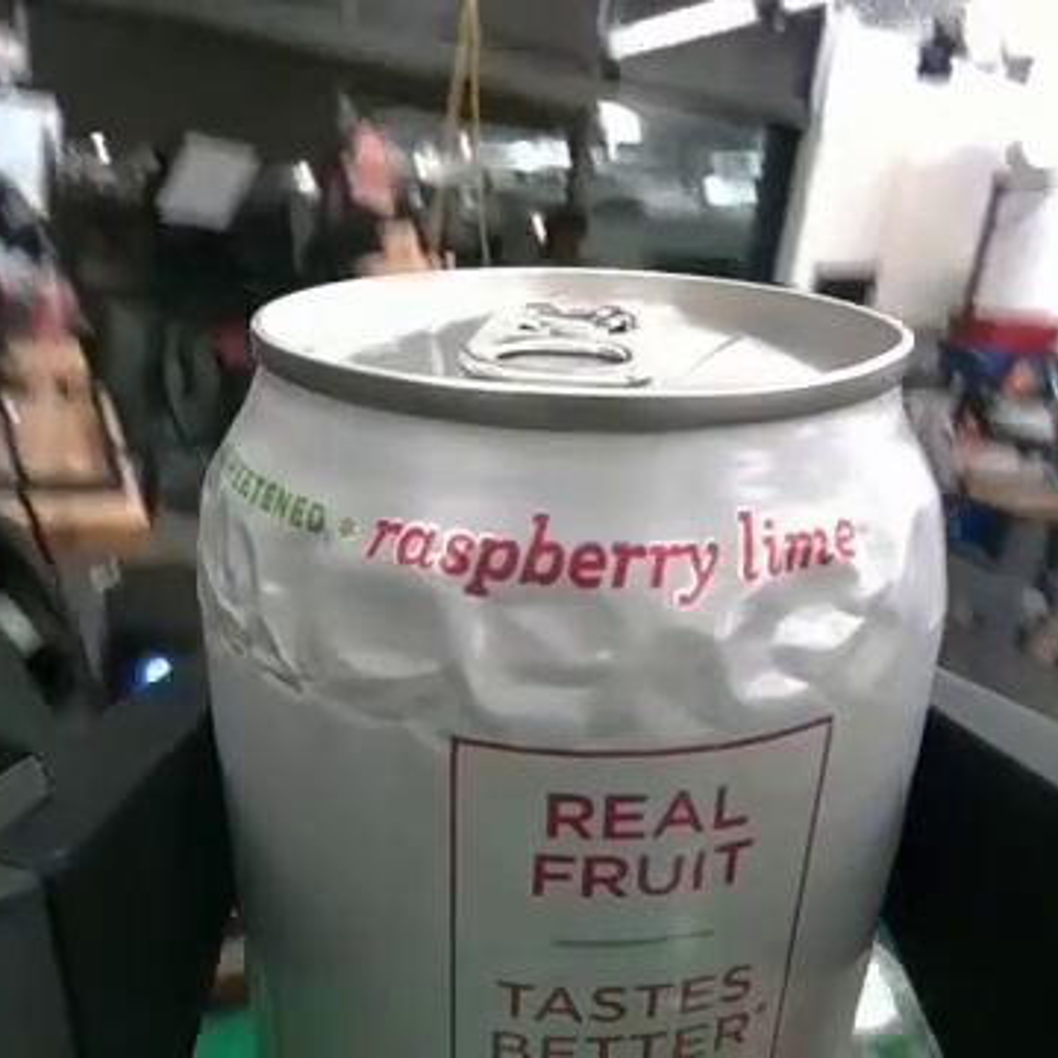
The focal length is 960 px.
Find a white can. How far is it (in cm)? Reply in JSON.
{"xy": [574, 530], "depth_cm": 6.0}
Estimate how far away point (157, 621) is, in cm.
191.6
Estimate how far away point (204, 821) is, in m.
0.084
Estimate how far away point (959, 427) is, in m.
3.413
